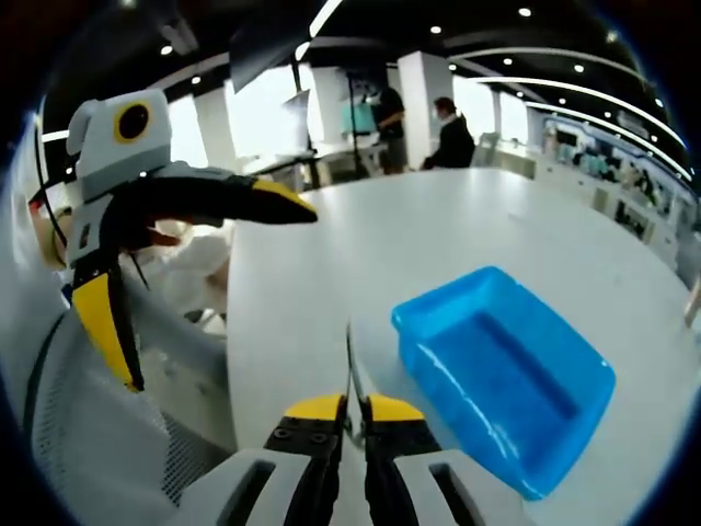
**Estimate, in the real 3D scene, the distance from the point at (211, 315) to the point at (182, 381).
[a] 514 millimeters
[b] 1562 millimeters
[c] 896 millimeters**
c

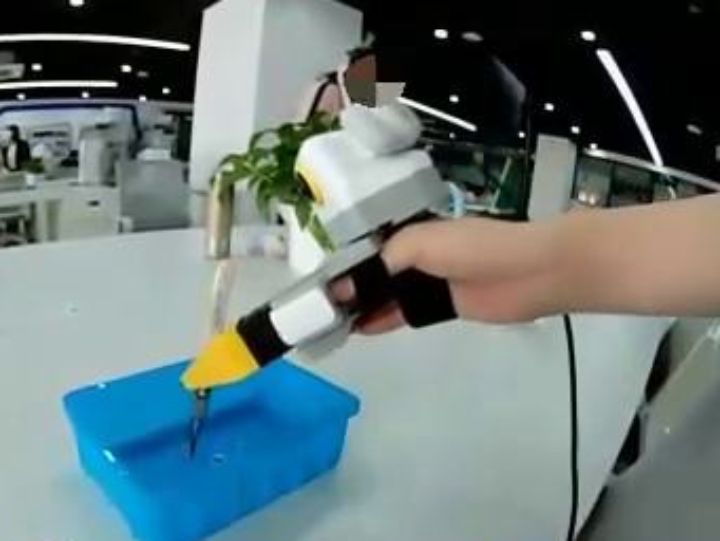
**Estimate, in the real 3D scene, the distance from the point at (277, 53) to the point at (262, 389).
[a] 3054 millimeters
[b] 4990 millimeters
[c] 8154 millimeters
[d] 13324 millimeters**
a

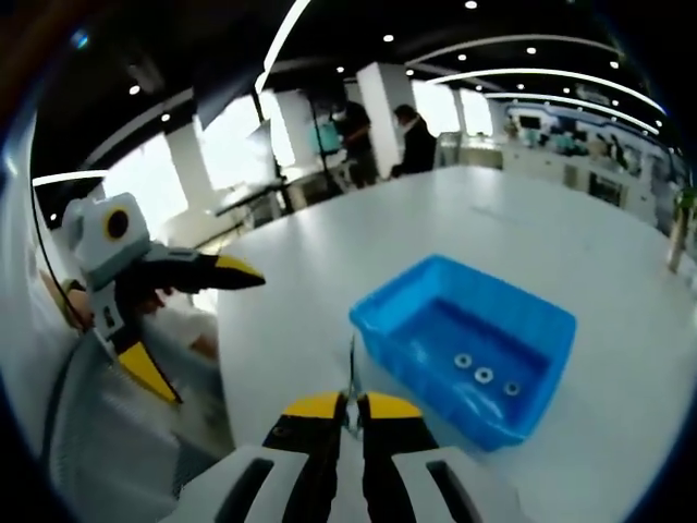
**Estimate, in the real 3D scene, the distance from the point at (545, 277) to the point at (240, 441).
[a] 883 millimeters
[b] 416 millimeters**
b

